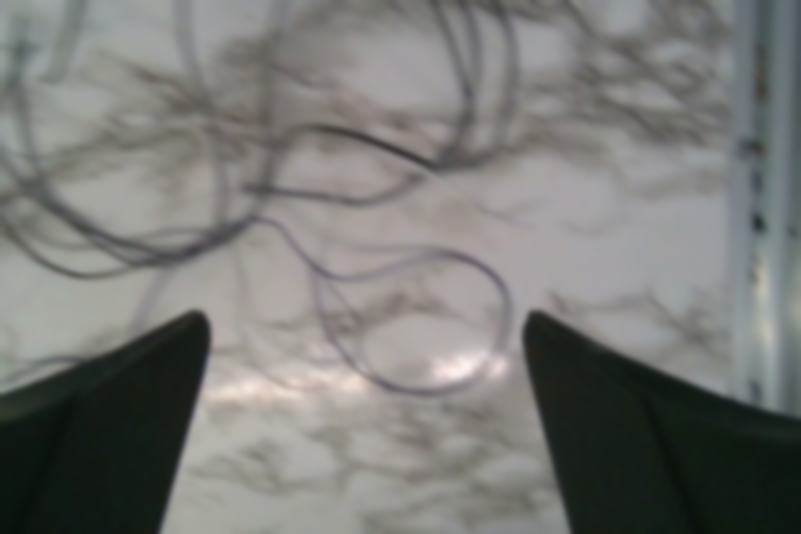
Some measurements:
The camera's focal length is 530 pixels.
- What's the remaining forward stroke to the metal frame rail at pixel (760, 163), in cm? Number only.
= 13.6
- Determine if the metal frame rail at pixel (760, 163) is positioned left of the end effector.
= No.
